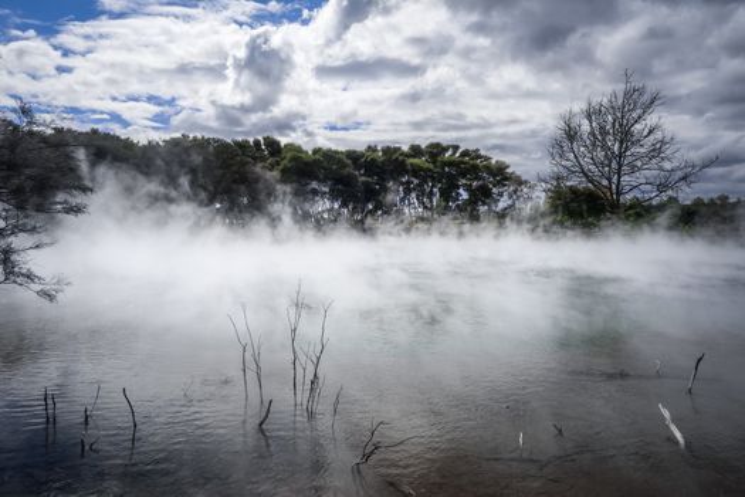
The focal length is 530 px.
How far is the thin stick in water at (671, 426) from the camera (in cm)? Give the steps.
Endpoints: (659, 403), (684, 448)
Real span ≈ 41.8 cm
Span in the image = √((684 - 659)² + (448 - 403)²) = 51 px
Distance from the camera = focal length · real span / span in the image = 530 · 41.8 / 51 = 434.4 cm
